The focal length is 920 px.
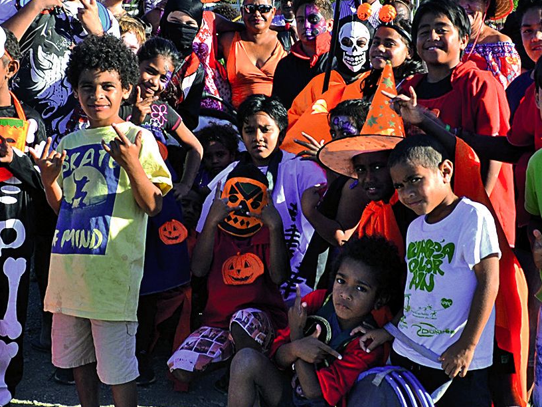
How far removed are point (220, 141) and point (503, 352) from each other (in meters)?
2.19

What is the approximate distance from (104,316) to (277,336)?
88cm

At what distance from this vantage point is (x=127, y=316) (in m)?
3.91

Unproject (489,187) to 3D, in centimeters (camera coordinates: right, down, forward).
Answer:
(91, -7, 383)

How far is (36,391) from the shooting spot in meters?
4.78

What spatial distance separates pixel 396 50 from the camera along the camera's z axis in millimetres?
4654

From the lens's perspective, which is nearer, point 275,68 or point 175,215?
point 175,215

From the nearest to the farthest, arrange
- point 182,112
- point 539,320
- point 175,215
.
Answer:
point 539,320
point 175,215
point 182,112

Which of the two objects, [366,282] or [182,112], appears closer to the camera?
[366,282]

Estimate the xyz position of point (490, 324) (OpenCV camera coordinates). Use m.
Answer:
(0.81, 0.45, 3.42)

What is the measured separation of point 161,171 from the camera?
4064 millimetres

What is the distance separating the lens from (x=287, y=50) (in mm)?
6455

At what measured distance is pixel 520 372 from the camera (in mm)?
3480

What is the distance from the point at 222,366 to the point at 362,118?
4.85ft

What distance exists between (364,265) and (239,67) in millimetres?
2479

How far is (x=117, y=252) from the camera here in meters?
3.92

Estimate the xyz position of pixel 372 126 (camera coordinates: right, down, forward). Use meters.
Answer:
(0.43, -0.33, 3.91)

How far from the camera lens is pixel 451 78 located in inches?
162

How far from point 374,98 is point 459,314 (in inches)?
40.8

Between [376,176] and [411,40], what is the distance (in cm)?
185

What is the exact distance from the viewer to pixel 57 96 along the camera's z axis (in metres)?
5.09

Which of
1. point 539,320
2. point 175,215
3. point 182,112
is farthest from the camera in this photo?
point 182,112

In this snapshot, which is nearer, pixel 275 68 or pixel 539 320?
pixel 539 320
